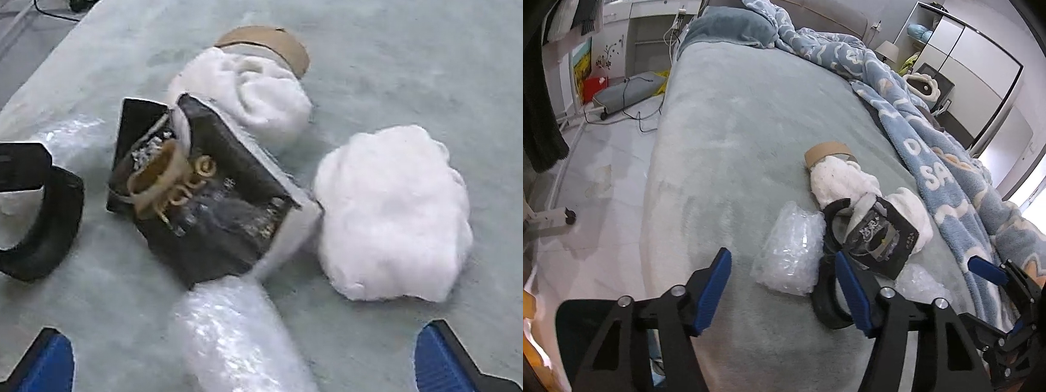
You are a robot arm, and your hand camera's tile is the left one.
Input: Hey, how wide's the packet at column 206, row 201?
Output: 2.2 inches
Input: What's the camera depth reading for the cardboard tube at column 266, row 43?
Output: 10.0 inches
